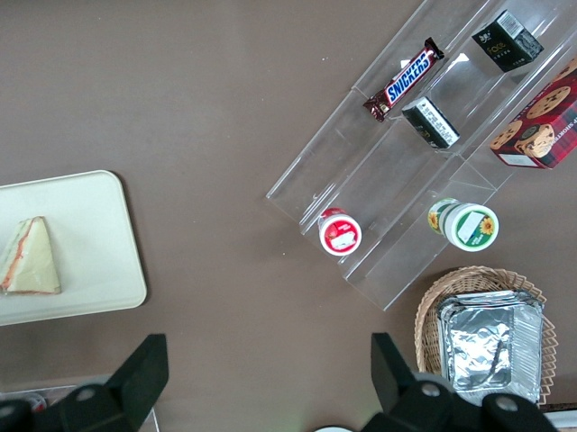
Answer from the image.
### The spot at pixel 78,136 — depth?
Depth: 60.5 centimeters.

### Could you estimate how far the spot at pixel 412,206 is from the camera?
It's roughly 61.2 centimeters from the lens.

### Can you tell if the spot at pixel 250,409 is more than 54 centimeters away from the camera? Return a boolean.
True

